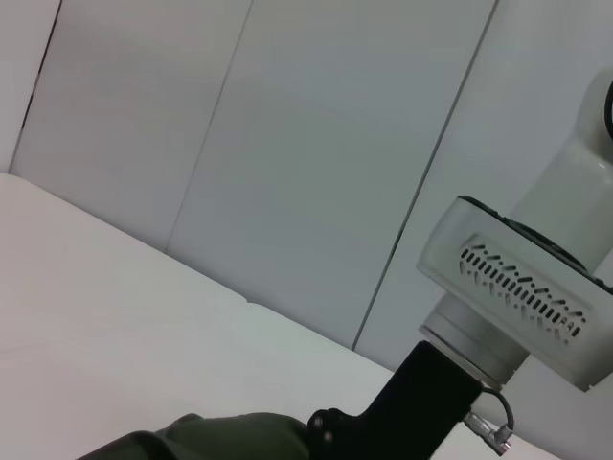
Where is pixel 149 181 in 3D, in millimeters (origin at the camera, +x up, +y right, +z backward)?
(95, -272, -1061)

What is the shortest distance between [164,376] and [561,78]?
2.110ft

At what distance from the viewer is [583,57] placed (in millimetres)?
790

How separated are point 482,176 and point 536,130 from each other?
9.4 centimetres

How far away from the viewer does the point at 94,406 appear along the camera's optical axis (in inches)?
19.52

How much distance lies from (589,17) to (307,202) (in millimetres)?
471

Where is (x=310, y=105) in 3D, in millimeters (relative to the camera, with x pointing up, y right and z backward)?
(207, 18, -940)

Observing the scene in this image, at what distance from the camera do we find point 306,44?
0.94 metres

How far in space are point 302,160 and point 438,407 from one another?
634mm

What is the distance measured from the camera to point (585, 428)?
2.649ft

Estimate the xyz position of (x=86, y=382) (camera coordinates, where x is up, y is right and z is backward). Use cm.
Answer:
(-13.4, -19.2, -52.9)

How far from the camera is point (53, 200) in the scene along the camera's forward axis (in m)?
1.10

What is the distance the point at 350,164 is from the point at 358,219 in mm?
89

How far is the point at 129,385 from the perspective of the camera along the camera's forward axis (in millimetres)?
553

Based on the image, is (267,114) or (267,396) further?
(267,114)

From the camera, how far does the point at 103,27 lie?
3.532ft

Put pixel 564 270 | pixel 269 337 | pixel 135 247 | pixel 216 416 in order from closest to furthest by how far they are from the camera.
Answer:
pixel 564 270 < pixel 216 416 < pixel 269 337 < pixel 135 247

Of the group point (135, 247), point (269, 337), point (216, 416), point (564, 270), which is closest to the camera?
point (564, 270)

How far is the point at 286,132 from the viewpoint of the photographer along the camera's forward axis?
0.96 m

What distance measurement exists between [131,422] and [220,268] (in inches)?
20.77

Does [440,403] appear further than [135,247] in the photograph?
No

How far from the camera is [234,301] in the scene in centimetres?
93.0

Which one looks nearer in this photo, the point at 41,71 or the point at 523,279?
the point at 523,279
